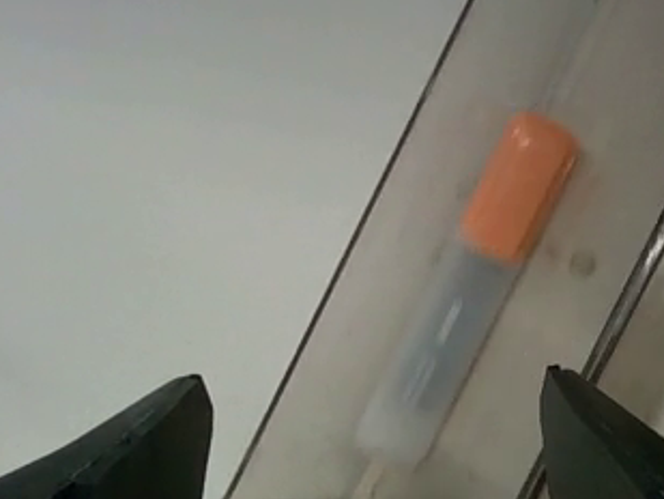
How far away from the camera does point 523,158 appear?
9.99 inches

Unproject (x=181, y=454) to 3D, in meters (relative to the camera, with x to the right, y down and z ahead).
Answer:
(-0.023, 0.032, 0.131)

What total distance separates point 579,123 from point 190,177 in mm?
173

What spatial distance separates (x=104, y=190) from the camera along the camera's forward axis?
402mm

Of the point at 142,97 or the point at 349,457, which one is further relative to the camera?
the point at 142,97

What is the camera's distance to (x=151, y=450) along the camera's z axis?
0.115 m

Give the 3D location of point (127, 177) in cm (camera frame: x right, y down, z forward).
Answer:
(-9.1, -3.2, 39.3)

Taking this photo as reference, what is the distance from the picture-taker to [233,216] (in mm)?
349

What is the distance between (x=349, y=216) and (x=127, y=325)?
11.8cm

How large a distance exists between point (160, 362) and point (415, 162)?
0.165 metres

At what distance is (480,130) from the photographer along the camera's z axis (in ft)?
0.830

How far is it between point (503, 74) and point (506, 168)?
2.8 centimetres

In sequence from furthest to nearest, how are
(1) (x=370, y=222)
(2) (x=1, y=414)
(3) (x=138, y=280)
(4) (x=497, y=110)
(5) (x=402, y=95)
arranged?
(2) (x=1, y=414)
(3) (x=138, y=280)
(5) (x=402, y=95)
(4) (x=497, y=110)
(1) (x=370, y=222)

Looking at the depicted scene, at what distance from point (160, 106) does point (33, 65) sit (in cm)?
10.9

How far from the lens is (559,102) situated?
0.889ft

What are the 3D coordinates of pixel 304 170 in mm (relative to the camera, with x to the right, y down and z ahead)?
(-10, -30, 332)

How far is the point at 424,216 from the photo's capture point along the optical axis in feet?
0.822

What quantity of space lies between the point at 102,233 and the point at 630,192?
0.241 metres

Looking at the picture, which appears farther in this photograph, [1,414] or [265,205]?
[1,414]

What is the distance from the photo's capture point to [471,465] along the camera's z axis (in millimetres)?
260

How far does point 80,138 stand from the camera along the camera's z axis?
42.1 cm

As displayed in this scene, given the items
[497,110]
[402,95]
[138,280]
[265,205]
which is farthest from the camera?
[138,280]

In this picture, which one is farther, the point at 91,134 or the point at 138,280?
the point at 91,134
